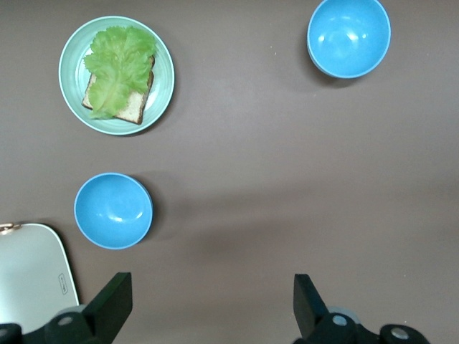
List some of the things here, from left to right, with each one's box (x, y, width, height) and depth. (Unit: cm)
- light green plate: [59, 16, 115, 119], 48.3 cm
- blue bowl: [74, 173, 79, 76], 51.3 cm
- bread slice: [82, 56, 73, 69], 48.6 cm
- green lettuce leaf: [84, 27, 72, 91], 46.8 cm
- blue bowl: [307, 0, 84, 78], 48.2 cm

